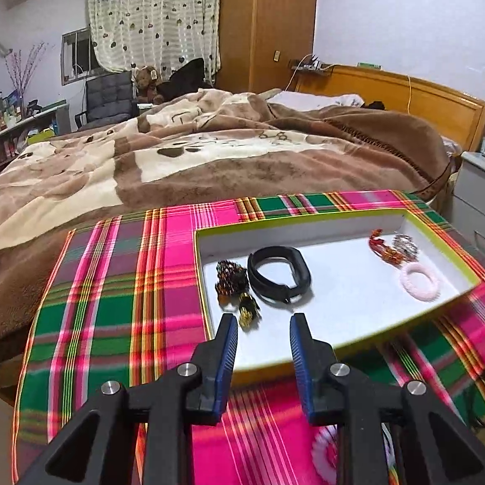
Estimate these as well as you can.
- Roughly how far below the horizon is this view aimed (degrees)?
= 38
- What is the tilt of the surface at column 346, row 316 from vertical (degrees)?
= 89
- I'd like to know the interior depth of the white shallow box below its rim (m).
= 0.03
